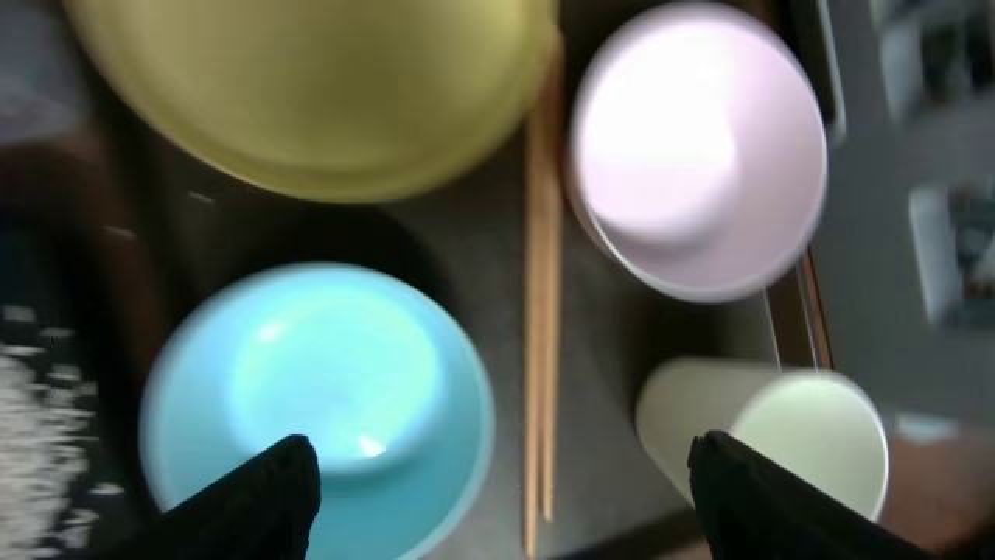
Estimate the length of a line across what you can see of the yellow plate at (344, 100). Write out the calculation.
Physical size ~ 17.2 cm
Edges: (126, 101), (530, 101)
Apparent size = 530 - 126 = 404 px
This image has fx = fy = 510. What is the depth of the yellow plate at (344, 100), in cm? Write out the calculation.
Distance from the camera = focal length * physical size / apparent size = 510 * 17.2 / 404 = 21.7 cm
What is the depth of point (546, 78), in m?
0.244
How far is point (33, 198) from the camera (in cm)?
20.1
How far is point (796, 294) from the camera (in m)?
0.275
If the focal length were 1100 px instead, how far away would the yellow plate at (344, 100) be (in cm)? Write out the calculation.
Distance from the camera = focal length * physical size / apparent size = 1100 * 17.2 / 404 = 46.8 cm
